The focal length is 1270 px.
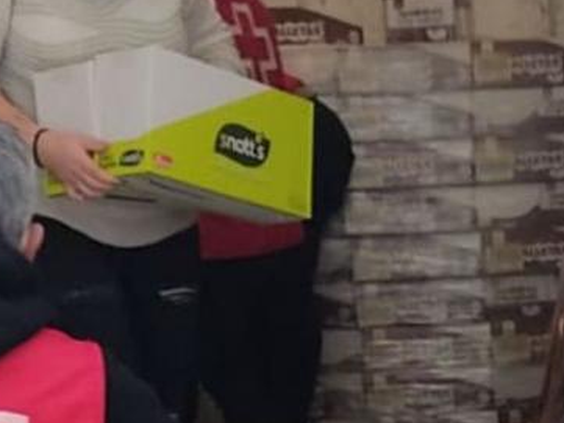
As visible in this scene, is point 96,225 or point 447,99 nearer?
point 96,225

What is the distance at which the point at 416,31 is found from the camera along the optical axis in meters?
5.00

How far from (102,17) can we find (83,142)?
405mm

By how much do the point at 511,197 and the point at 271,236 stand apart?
1074 mm

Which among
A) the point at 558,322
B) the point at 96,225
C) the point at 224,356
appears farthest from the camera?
the point at 224,356

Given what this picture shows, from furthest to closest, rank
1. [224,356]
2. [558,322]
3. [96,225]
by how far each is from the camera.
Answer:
[224,356] → [96,225] → [558,322]

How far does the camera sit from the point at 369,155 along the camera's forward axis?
15.9 feet

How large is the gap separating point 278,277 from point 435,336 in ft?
2.44

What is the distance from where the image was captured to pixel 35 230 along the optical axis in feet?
6.57

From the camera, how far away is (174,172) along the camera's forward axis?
250 centimetres

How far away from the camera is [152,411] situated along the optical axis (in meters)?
1.79

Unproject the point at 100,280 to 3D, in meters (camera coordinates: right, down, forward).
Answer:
(-0.39, 0.15, 2.85)

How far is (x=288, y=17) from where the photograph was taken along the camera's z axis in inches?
198

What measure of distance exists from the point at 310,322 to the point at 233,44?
1506 millimetres

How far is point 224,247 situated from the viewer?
418 cm

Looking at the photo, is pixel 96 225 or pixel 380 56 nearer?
pixel 96 225

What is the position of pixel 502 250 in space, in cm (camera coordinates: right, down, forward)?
(84, 15, 480)

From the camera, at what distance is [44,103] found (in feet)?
8.60

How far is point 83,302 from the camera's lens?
278 centimetres

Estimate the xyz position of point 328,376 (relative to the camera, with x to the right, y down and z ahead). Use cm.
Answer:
(18, 63, 483)

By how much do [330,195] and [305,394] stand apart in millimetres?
721

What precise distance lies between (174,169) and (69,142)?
204mm

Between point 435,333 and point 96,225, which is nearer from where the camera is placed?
point 96,225
